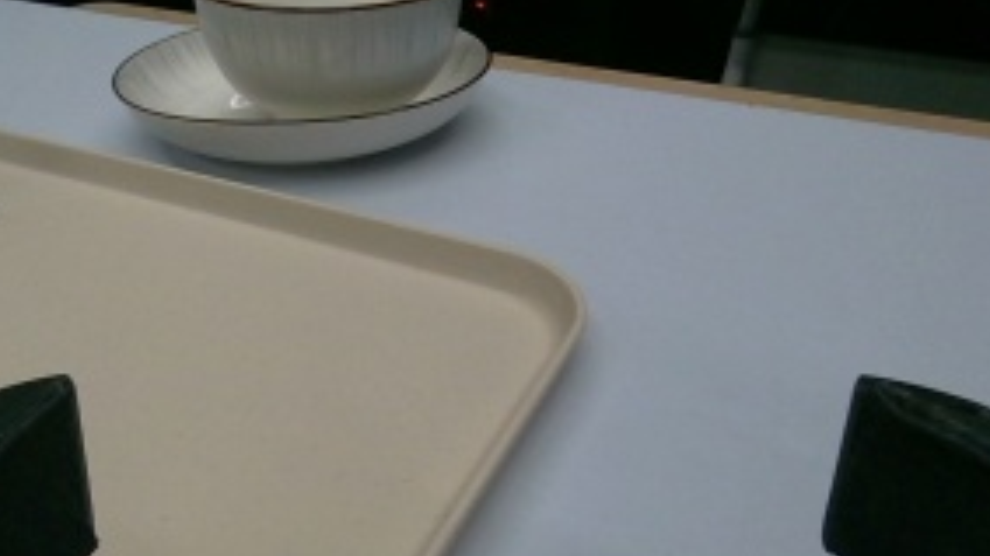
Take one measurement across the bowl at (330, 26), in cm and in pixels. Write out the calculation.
True size ~ 10.3 cm
Opposite edges: (204, 33), (456, 33)
Apparent size = 456 - 204 = 252 px
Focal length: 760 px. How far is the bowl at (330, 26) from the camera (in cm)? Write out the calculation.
Distance from the camera = focal length * true size / apparent size = 760 * 10.3 / 252 = 31.1 cm
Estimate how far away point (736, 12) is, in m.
1.487
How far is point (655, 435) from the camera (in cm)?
19.7
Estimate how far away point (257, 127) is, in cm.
29.7
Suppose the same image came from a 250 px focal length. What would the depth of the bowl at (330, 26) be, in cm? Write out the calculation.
Distance from the camera = focal length * true size / apparent size = 250 * 10.3 / 252 = 10.2 cm
